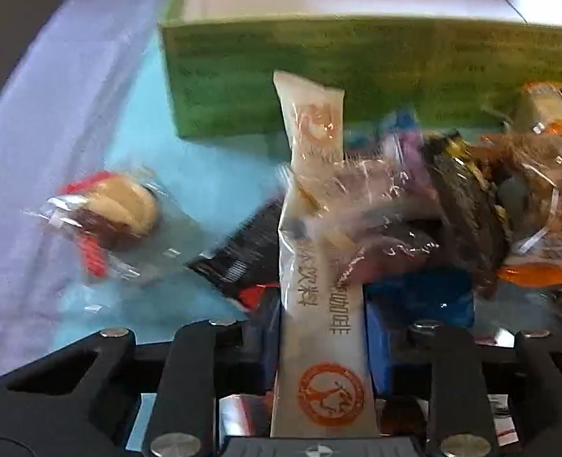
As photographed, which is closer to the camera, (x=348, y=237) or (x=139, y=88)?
(x=348, y=237)

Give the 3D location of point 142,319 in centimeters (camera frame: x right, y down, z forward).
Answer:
(-5.4, 3.6, 18.6)

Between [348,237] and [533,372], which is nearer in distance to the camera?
[533,372]

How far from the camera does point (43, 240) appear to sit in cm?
21.3

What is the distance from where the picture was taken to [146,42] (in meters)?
0.331

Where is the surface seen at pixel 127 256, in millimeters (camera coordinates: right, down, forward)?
(-65, 12, 201)

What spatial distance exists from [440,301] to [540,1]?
30.5cm

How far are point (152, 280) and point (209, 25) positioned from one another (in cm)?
11.4

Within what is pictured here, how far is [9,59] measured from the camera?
26.05 inches

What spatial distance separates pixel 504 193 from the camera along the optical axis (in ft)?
0.620

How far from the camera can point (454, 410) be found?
0.070 meters

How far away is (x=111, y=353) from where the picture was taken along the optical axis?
9.0 cm

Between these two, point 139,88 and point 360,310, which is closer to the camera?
point 360,310

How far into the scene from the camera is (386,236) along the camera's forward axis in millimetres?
148

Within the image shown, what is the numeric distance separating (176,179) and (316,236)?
0.110 m

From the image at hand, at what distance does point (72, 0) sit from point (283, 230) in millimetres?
375

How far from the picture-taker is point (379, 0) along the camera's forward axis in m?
0.366
